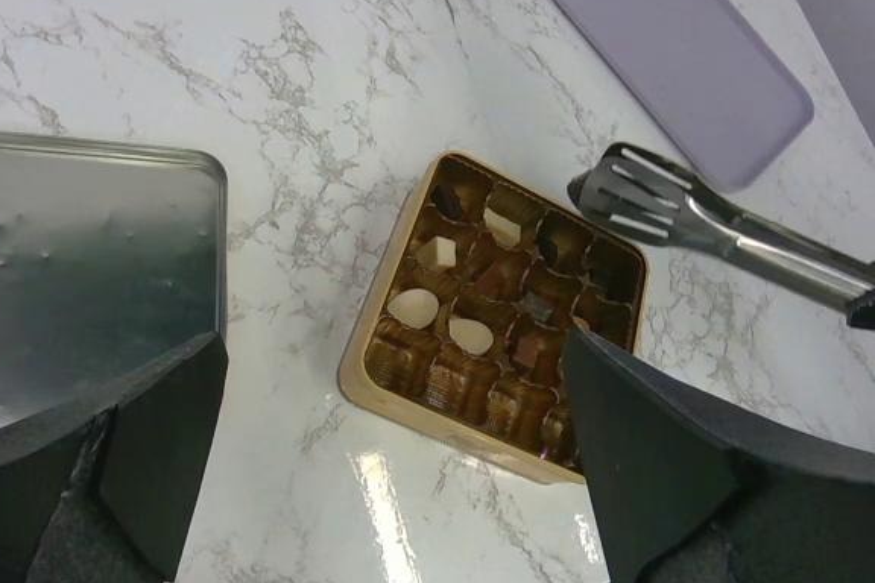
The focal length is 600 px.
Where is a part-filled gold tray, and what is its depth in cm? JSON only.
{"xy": [512, 266], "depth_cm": 42.6}
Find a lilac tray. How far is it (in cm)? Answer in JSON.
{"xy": [643, 3], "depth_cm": 63.1}
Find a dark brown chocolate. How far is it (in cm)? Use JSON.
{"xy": [444, 195], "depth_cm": 42.7}
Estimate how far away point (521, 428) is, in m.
0.396
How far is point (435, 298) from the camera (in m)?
0.399
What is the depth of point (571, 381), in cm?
14.1
